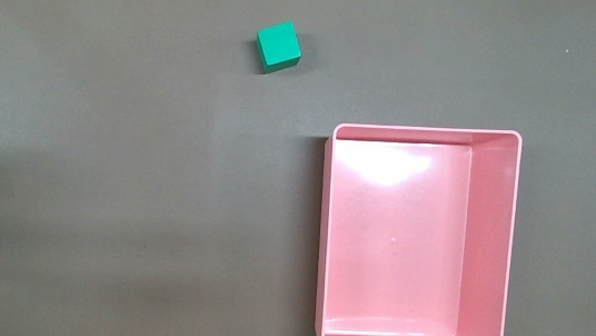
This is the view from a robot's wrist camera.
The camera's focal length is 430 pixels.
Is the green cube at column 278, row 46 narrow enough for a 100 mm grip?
yes

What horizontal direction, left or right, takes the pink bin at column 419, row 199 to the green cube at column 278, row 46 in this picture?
left

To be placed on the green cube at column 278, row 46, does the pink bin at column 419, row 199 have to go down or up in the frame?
up

